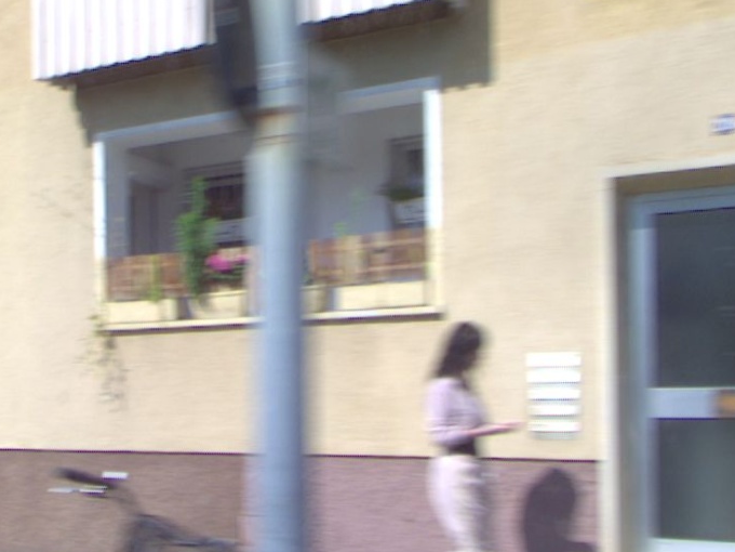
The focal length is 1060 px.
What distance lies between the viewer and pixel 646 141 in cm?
639

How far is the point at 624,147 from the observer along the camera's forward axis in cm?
642

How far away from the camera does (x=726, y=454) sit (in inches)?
250

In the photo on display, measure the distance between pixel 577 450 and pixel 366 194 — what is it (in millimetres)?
2741

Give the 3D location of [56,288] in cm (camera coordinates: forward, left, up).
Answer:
(780, 235, -7)

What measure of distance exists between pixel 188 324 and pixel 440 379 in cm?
360

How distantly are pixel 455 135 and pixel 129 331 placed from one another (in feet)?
8.58

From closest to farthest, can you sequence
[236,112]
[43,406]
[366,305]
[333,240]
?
[236,112], [366,305], [43,406], [333,240]

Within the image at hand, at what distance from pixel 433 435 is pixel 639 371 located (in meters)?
1.71

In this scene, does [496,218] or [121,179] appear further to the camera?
[121,179]

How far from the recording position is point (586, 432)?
6.35m

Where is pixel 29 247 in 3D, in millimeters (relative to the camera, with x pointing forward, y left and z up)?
(7920, 2588, 236)

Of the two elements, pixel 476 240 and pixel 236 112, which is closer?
pixel 236 112

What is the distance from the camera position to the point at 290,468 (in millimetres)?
2887

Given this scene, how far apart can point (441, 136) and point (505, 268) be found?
0.89m

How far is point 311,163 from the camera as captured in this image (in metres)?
3.12

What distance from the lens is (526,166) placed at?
21.7 feet

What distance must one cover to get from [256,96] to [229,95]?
10 cm

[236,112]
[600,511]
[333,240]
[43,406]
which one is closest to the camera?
[236,112]

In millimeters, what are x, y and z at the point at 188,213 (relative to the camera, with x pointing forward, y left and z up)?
(8914, 1510, 509)

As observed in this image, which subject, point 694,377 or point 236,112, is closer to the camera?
point 236,112

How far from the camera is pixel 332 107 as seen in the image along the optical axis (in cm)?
327

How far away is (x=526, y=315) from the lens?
21.4 ft
